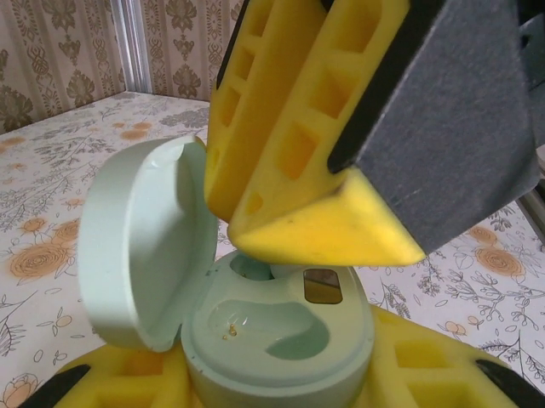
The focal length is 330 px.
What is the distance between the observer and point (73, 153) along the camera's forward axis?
0.442m

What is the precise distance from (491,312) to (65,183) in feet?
1.438

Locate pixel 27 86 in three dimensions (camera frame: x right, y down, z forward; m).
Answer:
(-0.396, -0.190, 0.525)

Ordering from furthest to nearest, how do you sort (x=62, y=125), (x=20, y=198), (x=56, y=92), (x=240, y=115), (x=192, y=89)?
1. (x=192, y=89)
2. (x=56, y=92)
3. (x=62, y=125)
4. (x=20, y=198)
5. (x=240, y=115)

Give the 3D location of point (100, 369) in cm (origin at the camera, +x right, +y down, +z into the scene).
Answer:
(-3.6, 3.4, 6.7)

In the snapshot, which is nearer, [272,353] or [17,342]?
[272,353]

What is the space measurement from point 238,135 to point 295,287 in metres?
0.040

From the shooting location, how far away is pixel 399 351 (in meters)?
0.074

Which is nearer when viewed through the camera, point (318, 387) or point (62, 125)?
point (318, 387)

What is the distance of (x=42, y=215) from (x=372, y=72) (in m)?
0.368

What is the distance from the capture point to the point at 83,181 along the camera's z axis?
1.256ft

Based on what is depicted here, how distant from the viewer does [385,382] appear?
63 millimetres

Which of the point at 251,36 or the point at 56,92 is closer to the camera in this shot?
the point at 251,36

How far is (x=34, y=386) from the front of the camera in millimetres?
187

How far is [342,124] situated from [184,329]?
54 mm

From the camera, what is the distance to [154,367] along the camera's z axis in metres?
0.071

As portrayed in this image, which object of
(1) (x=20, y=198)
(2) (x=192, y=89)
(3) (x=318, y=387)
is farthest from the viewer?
(2) (x=192, y=89)

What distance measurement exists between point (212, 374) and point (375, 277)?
0.771 feet

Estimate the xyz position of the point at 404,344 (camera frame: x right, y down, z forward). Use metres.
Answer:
(0.029, 0.032, 0.074)

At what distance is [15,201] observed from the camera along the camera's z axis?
0.341 metres

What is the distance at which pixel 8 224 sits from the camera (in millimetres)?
308

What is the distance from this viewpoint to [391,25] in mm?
47
